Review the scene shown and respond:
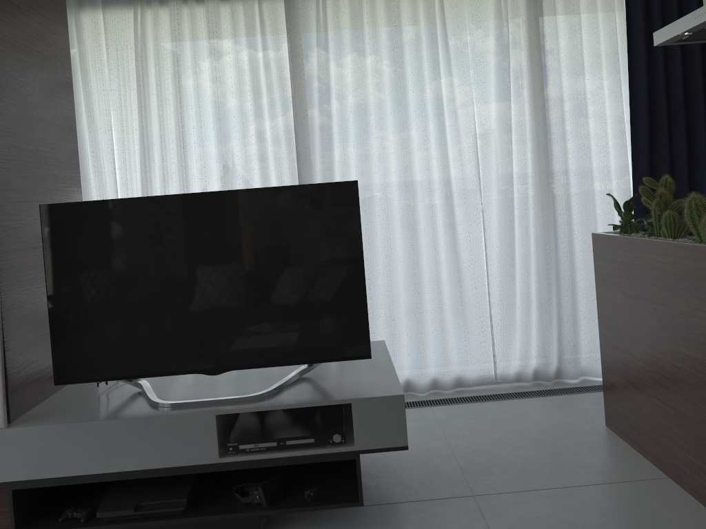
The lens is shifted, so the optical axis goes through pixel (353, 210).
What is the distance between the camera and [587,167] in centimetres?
370

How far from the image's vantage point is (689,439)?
2286 millimetres

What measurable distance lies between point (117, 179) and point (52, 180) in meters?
1.02

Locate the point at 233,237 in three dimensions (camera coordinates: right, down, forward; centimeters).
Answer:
(-46, 11, 237)

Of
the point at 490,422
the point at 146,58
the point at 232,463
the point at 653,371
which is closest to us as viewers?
the point at 232,463

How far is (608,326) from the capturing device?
2.91 meters

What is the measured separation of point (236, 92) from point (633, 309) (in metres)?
2.49

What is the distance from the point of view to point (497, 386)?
3764 mm

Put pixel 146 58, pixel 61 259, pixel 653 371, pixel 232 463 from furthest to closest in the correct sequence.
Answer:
pixel 146 58, pixel 653 371, pixel 61 259, pixel 232 463

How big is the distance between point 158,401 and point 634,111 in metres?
3.11

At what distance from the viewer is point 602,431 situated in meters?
2.96

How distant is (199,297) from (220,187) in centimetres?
145

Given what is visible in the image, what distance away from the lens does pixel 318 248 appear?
93.6 inches

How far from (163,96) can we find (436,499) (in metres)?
2.69

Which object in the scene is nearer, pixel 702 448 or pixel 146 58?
pixel 702 448

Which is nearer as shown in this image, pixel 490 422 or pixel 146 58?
pixel 490 422

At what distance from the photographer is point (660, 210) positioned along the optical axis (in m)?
2.47

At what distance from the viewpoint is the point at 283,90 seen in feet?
12.2

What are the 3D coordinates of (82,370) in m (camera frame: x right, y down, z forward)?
(-1.05, 0.62, 2.35)

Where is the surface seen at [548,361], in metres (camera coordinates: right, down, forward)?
(1.20, 0.93, 3.73)

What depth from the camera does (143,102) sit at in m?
3.64

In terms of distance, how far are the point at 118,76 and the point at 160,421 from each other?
2297 millimetres
